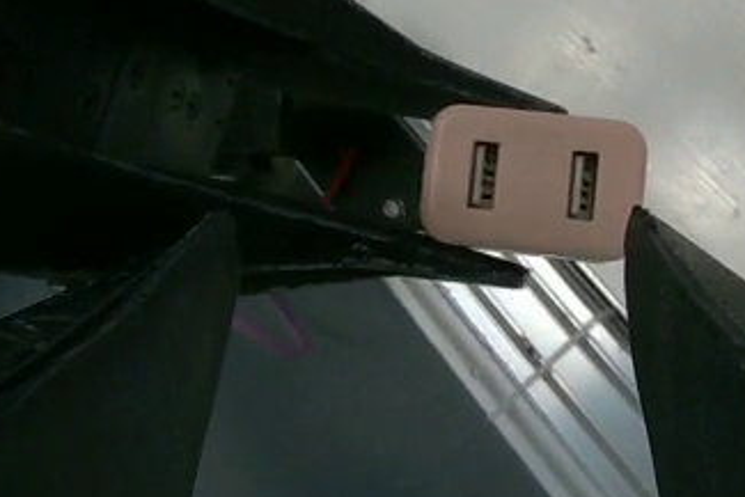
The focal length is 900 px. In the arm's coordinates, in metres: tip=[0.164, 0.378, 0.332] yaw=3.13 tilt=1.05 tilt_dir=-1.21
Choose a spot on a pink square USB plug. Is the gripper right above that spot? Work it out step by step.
Pink square USB plug: pixel (523, 182)
Spot straight below the gripper: (479, 225)
Error right in the image ≈ 0.007 m
Error up in the image ≈ 0.008 m
Image right, in the arm's axes = (cos(yaw), sin(yaw)) = (cos(3.13), sin(3.13)) = (-1.000, 0.012)
Image up, in the arm's axes = (-sin(yaw), cos(yaw)) = (-0.012, -1.000)
Move = error right × image right + error up × image up = 0.007 × (-1.000, 0.012) + 0.008 × (-0.012, -1.000) = (-0.007, -0.008) m
New position = tip + move = (0.164, 0.378) + (-0.007, -0.008) = (0.157, 0.370) m
Distance to move = √((-0.007)² + (-0.008)²) = 0.011 m
Lined up (within 0.02 m)? 0.011 < 0.02, so yes
